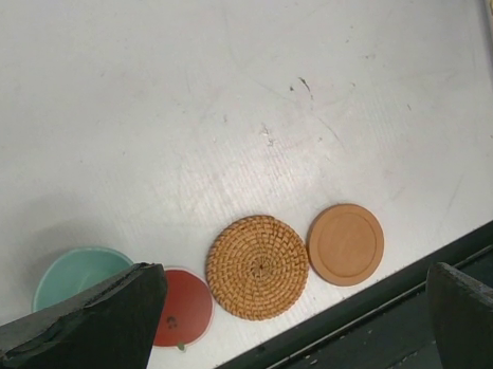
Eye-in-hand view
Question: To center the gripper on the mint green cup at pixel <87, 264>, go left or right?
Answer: Left.

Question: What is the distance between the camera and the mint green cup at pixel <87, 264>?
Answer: 401 millimeters from the camera.

